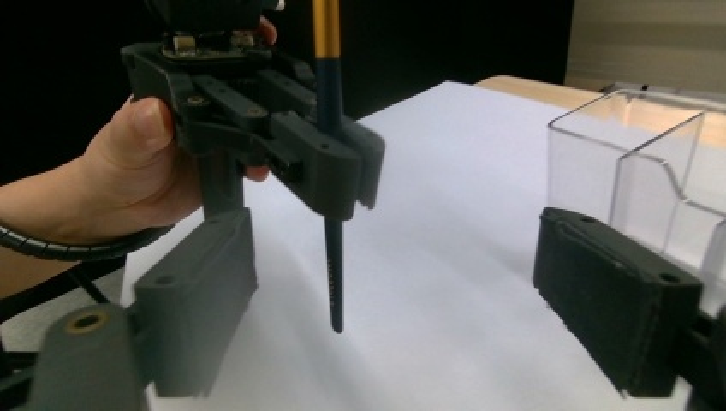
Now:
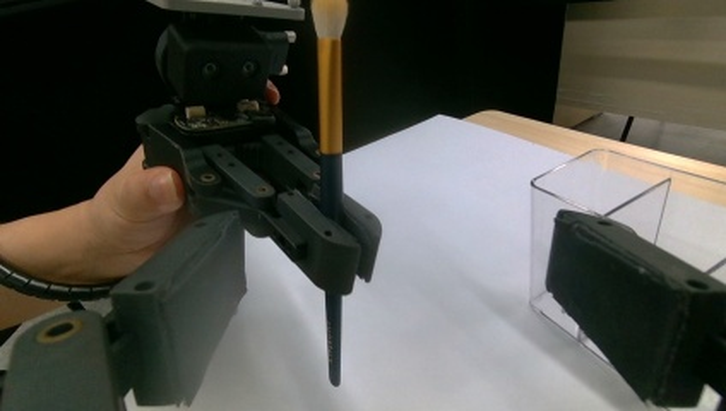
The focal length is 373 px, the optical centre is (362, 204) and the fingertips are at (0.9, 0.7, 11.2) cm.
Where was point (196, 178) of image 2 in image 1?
[182, 100]
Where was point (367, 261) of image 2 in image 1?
[369, 181]
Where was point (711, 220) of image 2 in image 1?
out of view
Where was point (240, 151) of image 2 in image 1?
[234, 85]
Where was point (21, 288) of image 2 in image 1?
[18, 247]
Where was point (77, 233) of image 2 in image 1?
[72, 188]
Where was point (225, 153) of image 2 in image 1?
[216, 82]
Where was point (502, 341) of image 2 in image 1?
[516, 296]
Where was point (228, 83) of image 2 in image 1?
[218, 9]
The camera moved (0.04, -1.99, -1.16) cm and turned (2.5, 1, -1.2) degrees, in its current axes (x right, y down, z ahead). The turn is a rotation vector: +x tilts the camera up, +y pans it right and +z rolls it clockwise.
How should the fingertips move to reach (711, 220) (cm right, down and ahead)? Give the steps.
Match in image 1: out of view, so can't triangulate
Depth by eye ≈ 18.8 cm
Right of the camera ≈ 17.8 cm
Down from the camera ≈ 0.8 cm
Offset = (right, down, depth) - fingertips = (17.8, 0.8, 18.8) - (0.9, 0.7, 11.2) = (16.9, 0.1, 7.6) cm
Is that point where the fingertips would close? no
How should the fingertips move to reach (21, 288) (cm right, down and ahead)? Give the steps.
Match in image 1: (18, 247)
Lens distortion: small
Without the rotation = (18, 247) rotated by (-2.5, -1, 1.2) degrees = (3, 257)
Shift in y = 257 - 288 = -31 px
Pixels from centre = 257 - 204 = 53 px
Depth = (focal length × move down - pixels from centre × move ahead) / shift = (373 × (-1.99) - 53 × (-1.16)) / (-31) = (-742.27 - (-61.48)) / (-31) = -680.79 / (-31) = 22.0 cm
Right of the camera ≈ -20.3 cm
Down from the camera ≈ 5.0 cm
Offset = (right, down, depth) - fingertips = (-20.3, 5.0, 22.0) - (0.9, 0.7, 11.2) = (-21.2, 4.3, 10.8) cm
Is that point where the fingertips would close? no
